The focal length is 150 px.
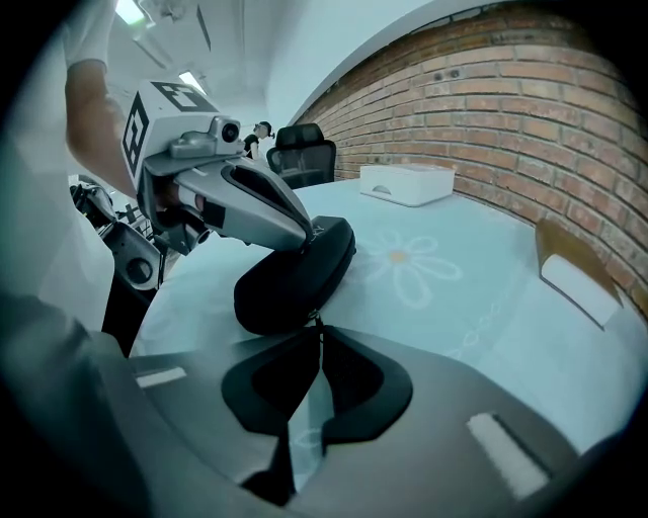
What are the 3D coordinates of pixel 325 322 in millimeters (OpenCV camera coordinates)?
(0, 59, 126)

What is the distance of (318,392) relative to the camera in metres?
0.083

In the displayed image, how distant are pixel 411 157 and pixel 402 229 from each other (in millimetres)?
572

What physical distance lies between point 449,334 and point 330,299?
110 millimetres

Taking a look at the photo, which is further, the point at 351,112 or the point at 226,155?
the point at 351,112

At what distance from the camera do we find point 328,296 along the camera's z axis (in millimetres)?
126

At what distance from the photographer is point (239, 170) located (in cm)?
11.4

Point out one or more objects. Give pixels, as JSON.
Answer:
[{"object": "glasses case", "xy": [289, 282]}]

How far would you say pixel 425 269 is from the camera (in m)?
0.162

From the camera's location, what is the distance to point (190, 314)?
0.138 meters

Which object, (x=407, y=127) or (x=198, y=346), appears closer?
(x=198, y=346)

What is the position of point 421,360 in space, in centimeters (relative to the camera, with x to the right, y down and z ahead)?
(8.0, 8.9, 10.0)

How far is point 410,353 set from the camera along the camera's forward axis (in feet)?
0.345

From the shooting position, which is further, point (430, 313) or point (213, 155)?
point (430, 313)

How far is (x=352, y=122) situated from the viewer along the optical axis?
2.714 ft

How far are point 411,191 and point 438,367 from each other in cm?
33.9

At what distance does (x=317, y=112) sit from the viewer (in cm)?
119.2

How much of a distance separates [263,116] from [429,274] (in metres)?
4.759
